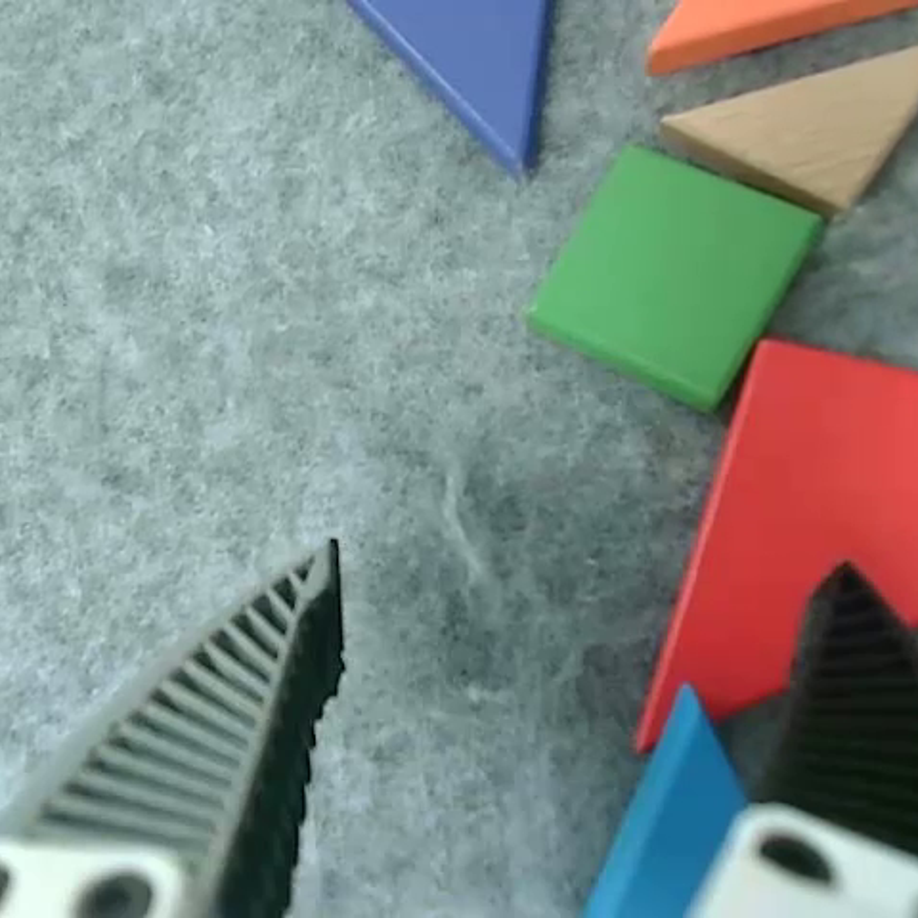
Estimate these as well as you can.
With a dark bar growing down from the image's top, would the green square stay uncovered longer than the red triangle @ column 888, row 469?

no

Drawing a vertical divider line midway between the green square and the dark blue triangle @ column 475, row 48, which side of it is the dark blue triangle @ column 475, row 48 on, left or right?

left

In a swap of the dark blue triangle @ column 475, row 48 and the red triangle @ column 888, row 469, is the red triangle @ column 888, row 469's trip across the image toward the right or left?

left

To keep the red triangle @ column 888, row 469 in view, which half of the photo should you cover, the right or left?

left

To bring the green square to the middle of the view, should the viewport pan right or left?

right

